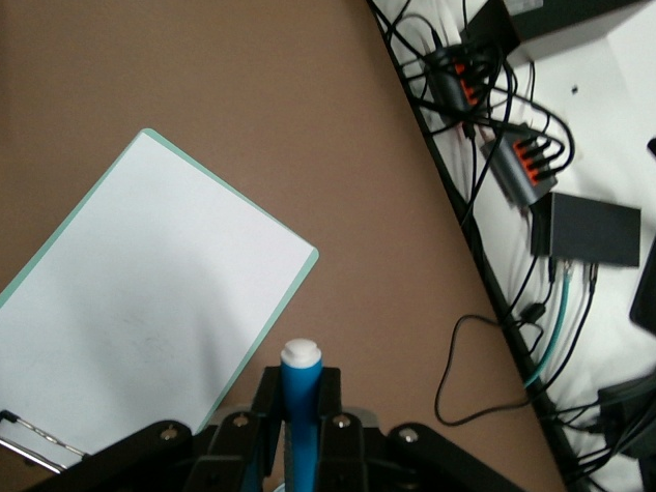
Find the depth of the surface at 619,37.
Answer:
22.5 inches
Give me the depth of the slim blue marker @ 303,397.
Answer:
5.8 inches
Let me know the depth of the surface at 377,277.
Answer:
18.0 inches
